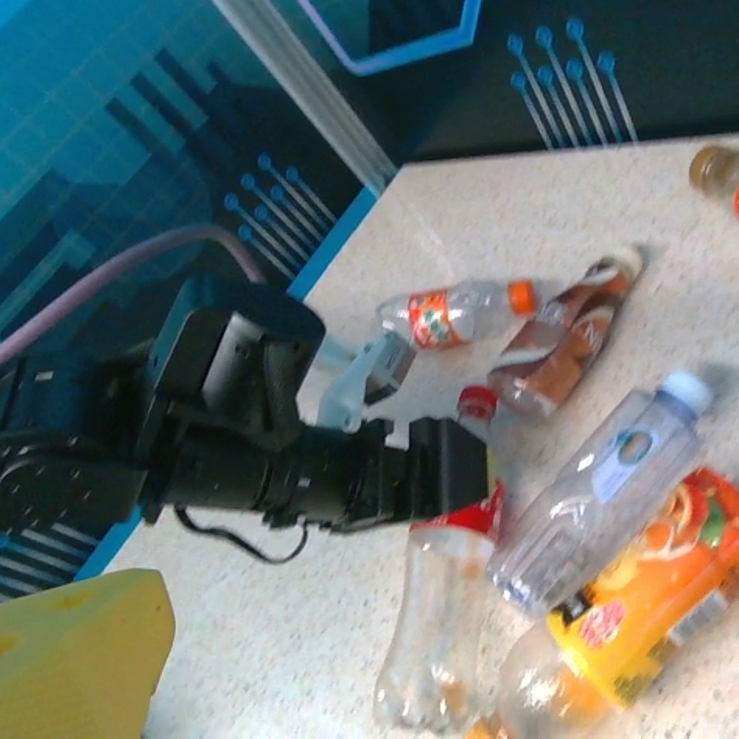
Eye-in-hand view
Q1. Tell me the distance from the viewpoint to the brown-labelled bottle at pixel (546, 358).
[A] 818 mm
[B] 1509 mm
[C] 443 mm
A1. C

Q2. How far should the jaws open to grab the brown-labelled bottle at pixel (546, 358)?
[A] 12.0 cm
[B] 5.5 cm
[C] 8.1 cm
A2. B

